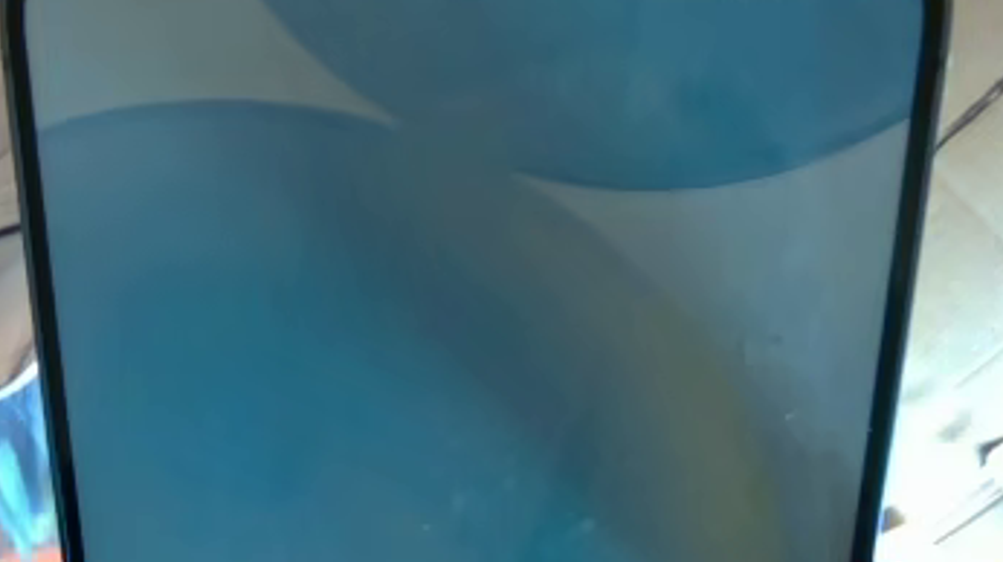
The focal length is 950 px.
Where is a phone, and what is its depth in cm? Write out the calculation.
Position in the image: (473, 152)
Endpoints: (39, 353), (900, 353)
Span in pixels = 900 - 39 = 861 px
Physical span ≈ 7.6 cm
Distance = focal length × physical span / span in pixels = 950 × 7.6 / 861 = 8.4 cm
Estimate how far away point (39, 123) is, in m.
0.078
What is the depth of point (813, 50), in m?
0.075
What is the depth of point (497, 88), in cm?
7.7
